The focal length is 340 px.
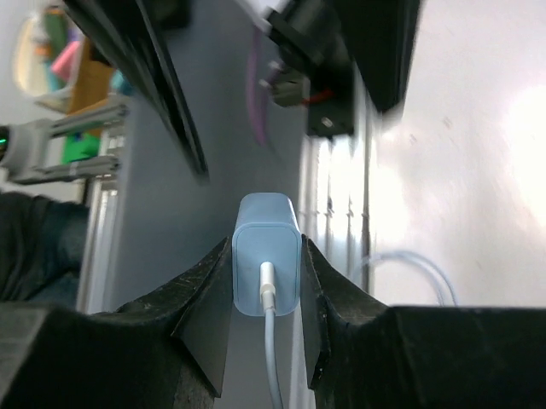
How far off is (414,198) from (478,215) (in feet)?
0.225

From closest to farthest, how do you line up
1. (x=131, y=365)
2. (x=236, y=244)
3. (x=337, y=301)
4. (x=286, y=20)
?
(x=131, y=365) < (x=337, y=301) < (x=236, y=244) < (x=286, y=20)

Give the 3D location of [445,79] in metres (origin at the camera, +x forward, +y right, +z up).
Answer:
(0.403, 0.201, 0.149)

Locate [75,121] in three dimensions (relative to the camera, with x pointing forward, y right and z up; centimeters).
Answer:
(77.1, -47.4, 18.9)

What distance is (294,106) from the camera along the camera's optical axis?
0.502 metres

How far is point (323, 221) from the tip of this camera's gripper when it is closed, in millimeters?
304

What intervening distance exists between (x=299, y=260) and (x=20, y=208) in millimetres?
1103

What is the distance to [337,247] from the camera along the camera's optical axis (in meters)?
0.431

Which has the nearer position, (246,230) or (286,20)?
(246,230)

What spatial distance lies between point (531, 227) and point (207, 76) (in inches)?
21.18

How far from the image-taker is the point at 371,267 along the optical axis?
1.335 ft

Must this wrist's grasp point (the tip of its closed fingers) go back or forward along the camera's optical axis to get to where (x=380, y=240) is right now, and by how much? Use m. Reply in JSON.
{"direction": "forward", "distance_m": 0.258}

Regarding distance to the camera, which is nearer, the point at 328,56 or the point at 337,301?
the point at 337,301

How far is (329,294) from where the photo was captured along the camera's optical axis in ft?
0.278

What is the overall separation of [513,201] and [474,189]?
1.48 inches

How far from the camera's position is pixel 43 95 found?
106.6cm

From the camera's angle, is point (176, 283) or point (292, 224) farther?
point (292, 224)

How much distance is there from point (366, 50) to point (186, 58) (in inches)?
23.88

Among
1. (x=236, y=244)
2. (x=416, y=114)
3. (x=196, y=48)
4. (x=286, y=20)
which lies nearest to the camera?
(x=236, y=244)

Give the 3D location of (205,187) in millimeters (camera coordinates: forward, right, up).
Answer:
(564, -125, 27)

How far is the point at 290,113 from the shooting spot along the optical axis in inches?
19.85

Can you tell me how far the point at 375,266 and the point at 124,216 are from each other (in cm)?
49.7

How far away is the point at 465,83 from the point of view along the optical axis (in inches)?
15.39

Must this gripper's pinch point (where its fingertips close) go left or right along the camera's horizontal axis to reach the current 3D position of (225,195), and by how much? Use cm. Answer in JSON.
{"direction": "left", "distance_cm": 8.1}

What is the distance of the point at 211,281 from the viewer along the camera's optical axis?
3.60 inches

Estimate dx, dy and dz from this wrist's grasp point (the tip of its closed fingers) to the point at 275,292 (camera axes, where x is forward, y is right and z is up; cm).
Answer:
(-6.3, 0.4, -0.5)

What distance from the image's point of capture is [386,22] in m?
0.114
